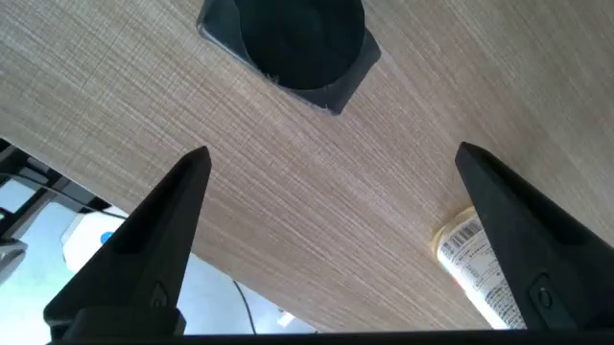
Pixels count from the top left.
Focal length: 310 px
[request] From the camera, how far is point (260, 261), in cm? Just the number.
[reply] 24.4
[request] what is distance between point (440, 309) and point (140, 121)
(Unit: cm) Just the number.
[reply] 29.2
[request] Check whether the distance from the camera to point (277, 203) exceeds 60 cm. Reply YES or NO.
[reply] NO
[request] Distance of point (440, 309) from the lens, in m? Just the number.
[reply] 0.286
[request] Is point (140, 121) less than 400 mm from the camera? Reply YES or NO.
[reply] YES
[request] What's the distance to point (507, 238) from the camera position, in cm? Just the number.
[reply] 9.1
